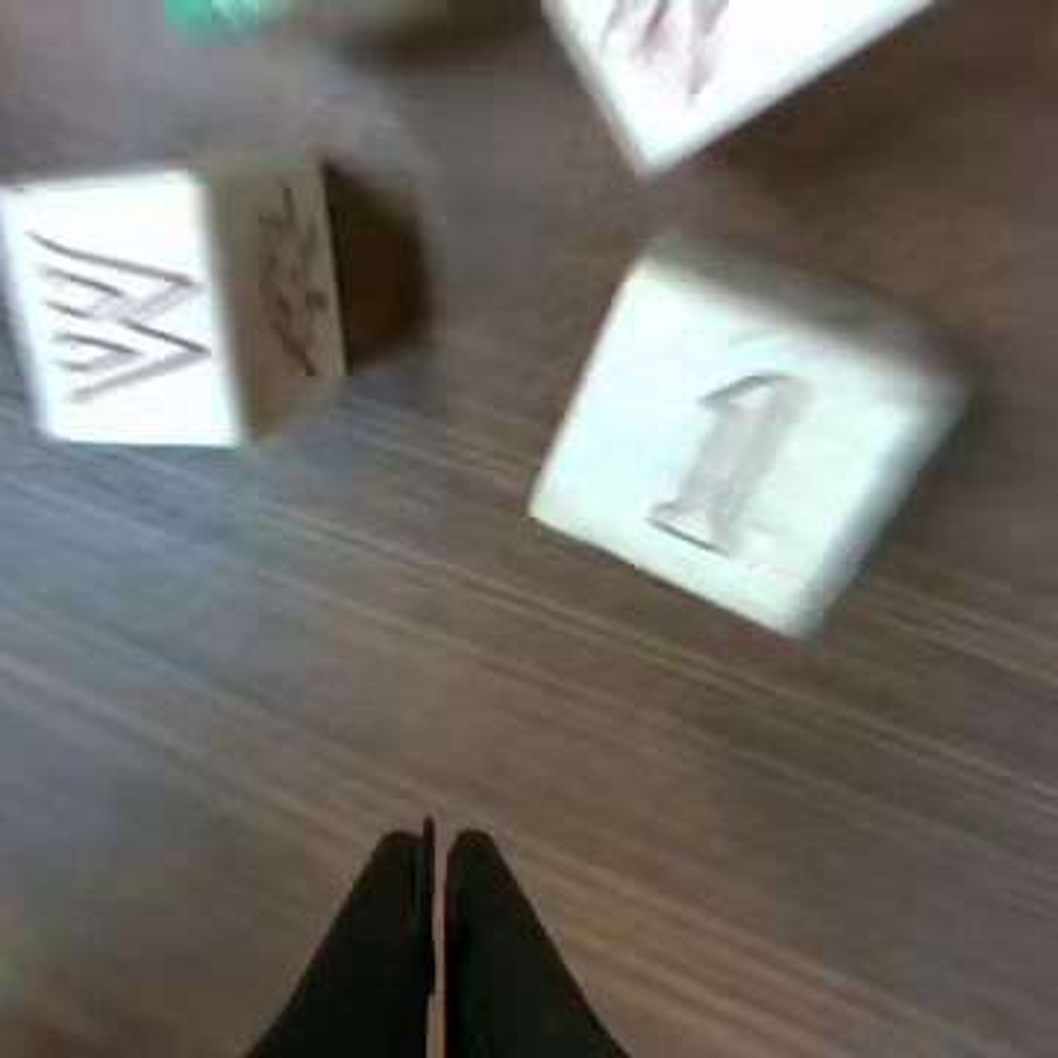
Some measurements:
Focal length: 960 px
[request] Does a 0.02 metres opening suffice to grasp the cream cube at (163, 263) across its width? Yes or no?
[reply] No.
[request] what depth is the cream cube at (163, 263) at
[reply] Somewhere near 10.2 centimetres.
